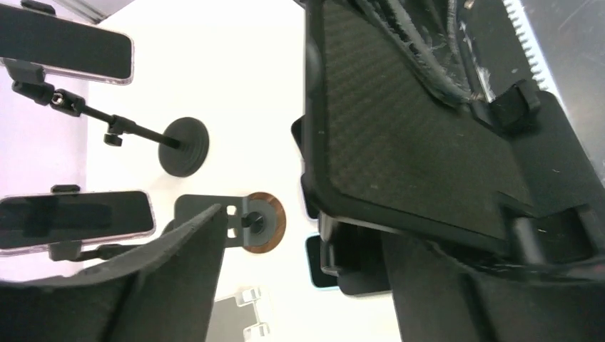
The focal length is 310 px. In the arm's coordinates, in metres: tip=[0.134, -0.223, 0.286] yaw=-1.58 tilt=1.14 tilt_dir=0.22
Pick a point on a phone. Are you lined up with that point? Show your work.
Phone: at (83, 51)
Spot straight below the gripper: (402, 225)
Offset right in the picture ≈ -0.284 m
Offset up in the picture ≈ 0.188 m
Picture right, in the arm's axes = (cos(yaw), sin(yaw)) = (cos(-1.58), sin(-1.58)) = (-0.009, -1.000)
Picture up, in the arm's axes = (-sin(yaw), cos(yaw)) = (1.000, -0.009)
Move = offset right × picture right + offset up × picture up = -0.284 × (-0.009, -1.000) + 0.188 × (1.000, -0.009) = (0.191, 0.282) m
Target = tip + move = (0.134, -0.223) + (0.191, 0.282) = (0.325, 0.059) m
Distance to move = √(0.191² + 0.282²) = 0.341 m
Lined up (within 0.02 m)? 0.341 ≥ 0.02, so no
